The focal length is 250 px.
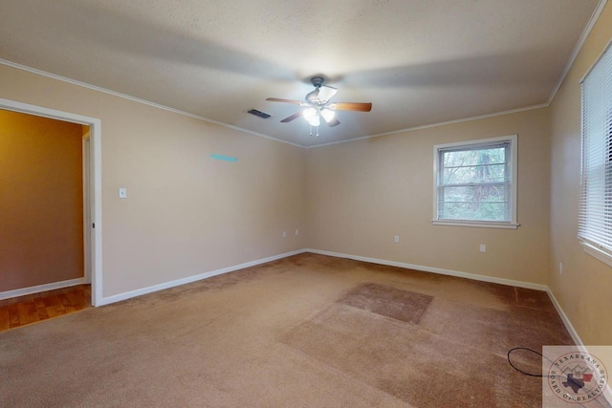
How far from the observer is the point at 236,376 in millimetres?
1714

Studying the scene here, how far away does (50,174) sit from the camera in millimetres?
3506

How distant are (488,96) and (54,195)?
602 centimetres

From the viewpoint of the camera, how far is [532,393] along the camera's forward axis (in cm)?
156

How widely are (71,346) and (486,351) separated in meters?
3.45

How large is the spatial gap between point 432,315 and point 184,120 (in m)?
4.09

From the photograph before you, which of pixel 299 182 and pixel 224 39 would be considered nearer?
pixel 224 39

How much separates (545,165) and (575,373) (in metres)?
2.65

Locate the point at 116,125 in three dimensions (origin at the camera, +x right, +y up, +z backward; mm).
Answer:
(-2302, 951, -2988)

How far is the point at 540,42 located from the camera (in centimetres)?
201

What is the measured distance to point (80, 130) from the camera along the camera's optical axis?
3744 mm

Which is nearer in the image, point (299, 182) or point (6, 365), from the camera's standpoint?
point (6, 365)

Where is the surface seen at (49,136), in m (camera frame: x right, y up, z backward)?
(-3.63, 0.96, -3.48)

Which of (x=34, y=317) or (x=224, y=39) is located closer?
(x=224, y=39)

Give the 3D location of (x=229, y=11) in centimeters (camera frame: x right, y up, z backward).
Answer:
(-53, 134, -172)

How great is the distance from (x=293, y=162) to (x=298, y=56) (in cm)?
335

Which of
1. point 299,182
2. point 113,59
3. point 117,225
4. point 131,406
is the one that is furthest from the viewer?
point 299,182

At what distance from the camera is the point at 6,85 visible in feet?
7.67

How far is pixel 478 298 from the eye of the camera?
3068 millimetres

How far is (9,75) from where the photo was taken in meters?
2.34

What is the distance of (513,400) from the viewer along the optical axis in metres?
1.50

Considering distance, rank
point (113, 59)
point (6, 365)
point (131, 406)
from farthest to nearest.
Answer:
point (113, 59)
point (6, 365)
point (131, 406)

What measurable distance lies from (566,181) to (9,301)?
6485mm
